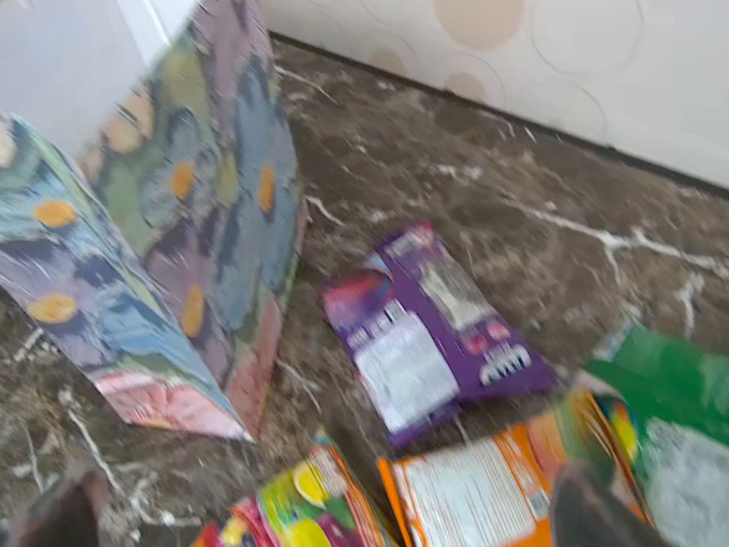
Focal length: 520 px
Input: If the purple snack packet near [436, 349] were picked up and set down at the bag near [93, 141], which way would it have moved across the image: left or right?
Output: Left.
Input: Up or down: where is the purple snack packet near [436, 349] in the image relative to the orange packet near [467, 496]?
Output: Up.
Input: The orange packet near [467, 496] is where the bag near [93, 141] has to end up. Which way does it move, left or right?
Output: Right.
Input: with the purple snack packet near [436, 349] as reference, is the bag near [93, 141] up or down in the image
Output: Up.
